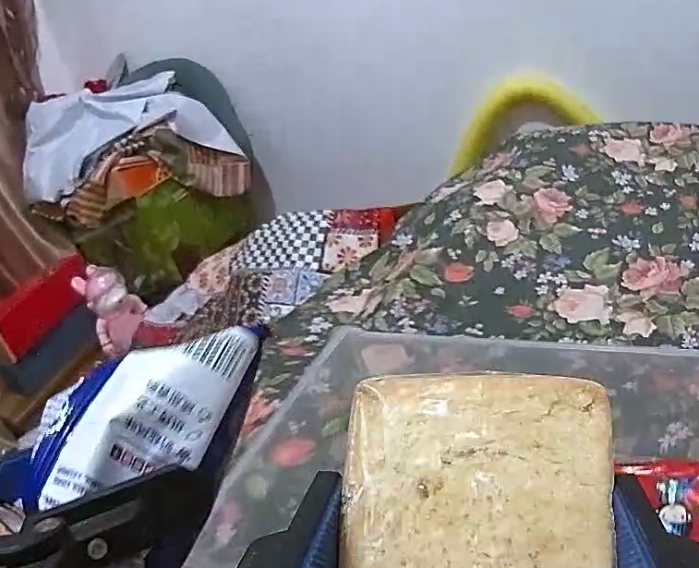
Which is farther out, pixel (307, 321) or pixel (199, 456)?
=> pixel (307, 321)
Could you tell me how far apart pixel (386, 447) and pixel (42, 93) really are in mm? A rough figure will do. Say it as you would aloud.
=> two thousand three hundred forty-one millimetres
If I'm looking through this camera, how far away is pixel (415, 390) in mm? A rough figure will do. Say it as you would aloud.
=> one hundred twelve millimetres
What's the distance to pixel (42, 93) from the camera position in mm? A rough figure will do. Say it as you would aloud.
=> one thousand nine hundred twenty-eight millimetres
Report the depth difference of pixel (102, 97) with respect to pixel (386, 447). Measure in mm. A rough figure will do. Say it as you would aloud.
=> one thousand five hundred eighty-two millimetres
